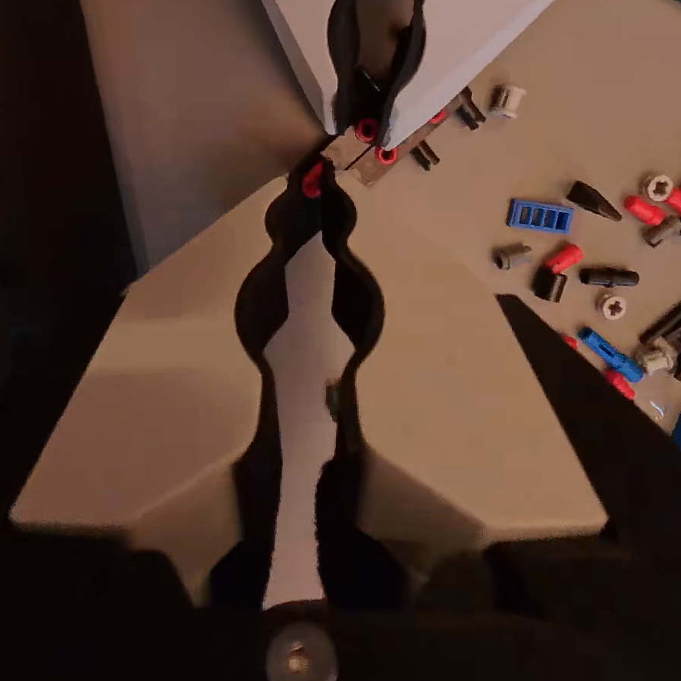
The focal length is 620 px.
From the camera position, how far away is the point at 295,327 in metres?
0.178

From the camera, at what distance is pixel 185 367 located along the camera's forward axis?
0.082 metres

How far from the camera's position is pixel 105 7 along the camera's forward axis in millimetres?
135

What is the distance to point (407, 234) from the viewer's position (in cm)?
10.8

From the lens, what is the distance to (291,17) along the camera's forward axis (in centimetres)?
11.1

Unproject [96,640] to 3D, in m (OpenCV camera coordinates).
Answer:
(-0.020, 0.024, 0.055)

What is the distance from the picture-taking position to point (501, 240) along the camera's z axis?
0.178 m

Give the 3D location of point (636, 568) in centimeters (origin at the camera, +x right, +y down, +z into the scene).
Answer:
(2.8, 2.1, 6.6)

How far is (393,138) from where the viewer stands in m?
0.140

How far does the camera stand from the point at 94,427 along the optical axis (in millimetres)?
75

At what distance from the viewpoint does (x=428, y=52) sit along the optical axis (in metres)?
0.111

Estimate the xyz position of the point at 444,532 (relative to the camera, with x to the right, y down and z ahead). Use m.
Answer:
(0.011, 0.019, 0.071)
